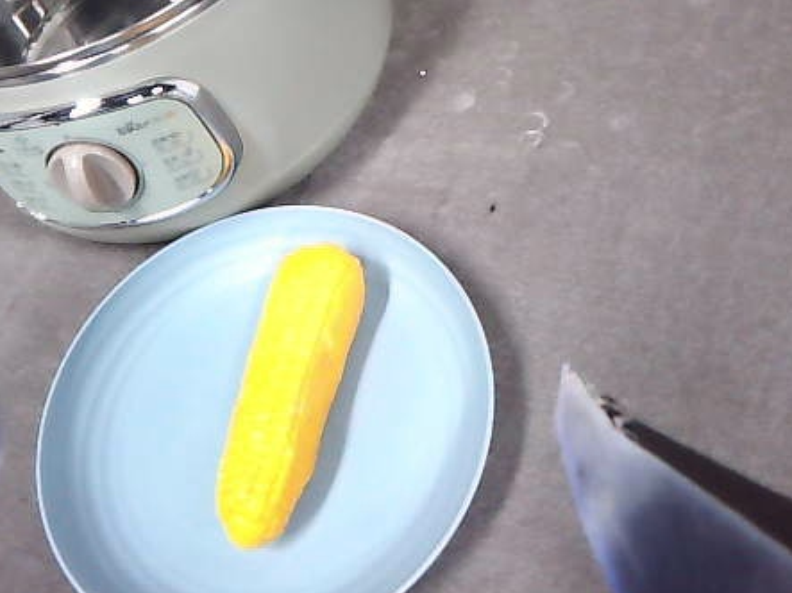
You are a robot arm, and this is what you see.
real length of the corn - 5.1 inches
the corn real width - 1.4 inches
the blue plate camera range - 14.9 inches
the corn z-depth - 13.4 inches
